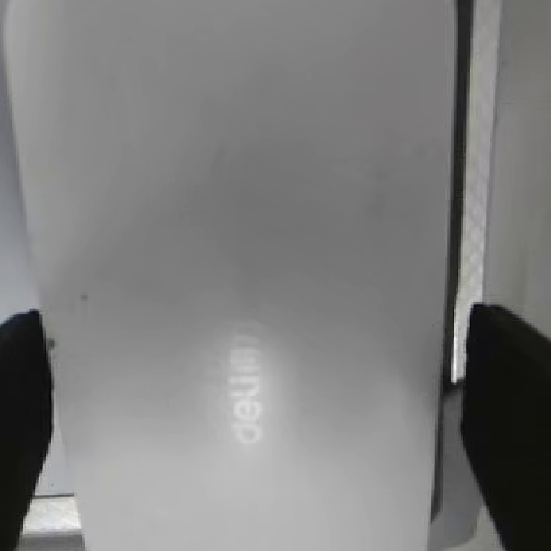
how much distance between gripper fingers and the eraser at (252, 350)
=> 0.8 cm.
